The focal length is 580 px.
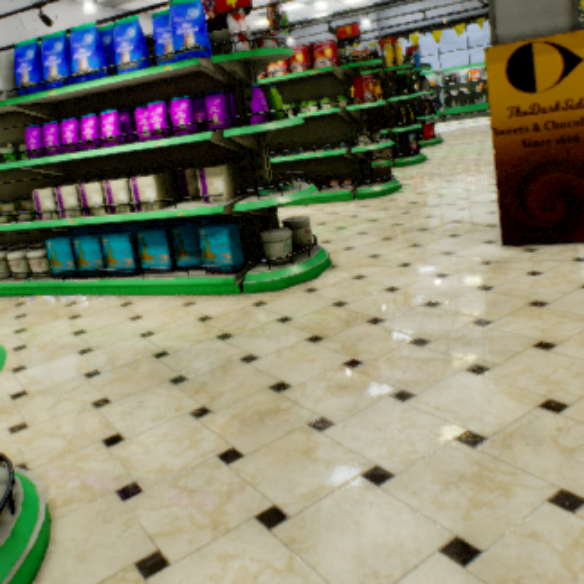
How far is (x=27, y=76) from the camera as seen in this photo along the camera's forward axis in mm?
4838

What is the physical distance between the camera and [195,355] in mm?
3683

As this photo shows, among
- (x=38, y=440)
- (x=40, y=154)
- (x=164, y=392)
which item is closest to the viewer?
(x=38, y=440)

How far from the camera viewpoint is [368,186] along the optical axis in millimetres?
8463

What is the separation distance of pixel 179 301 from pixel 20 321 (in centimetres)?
140

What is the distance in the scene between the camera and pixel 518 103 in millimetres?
4892

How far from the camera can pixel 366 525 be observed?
2149 mm

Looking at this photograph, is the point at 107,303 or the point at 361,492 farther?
the point at 107,303

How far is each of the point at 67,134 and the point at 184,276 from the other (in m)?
1.70

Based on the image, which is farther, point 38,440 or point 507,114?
point 507,114

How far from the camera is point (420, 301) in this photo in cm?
412

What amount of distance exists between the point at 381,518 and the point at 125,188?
363 centimetres

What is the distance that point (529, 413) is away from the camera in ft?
8.85

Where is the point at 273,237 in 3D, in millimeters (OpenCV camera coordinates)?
(-178, -481, 4798)

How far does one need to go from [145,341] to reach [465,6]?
22.7 metres

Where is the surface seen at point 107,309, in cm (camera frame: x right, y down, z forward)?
(-160, 13, 485)

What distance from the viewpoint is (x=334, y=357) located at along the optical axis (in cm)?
343

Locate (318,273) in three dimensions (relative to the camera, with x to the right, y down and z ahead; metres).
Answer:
(0.19, -0.19, 4.96)

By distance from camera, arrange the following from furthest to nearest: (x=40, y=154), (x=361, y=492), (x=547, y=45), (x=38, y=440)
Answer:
(x=40, y=154) → (x=547, y=45) → (x=38, y=440) → (x=361, y=492)

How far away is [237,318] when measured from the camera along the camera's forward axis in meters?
4.25

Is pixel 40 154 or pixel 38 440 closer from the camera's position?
pixel 38 440

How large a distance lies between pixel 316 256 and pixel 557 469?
9.79 ft

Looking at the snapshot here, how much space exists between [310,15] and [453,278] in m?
20.4
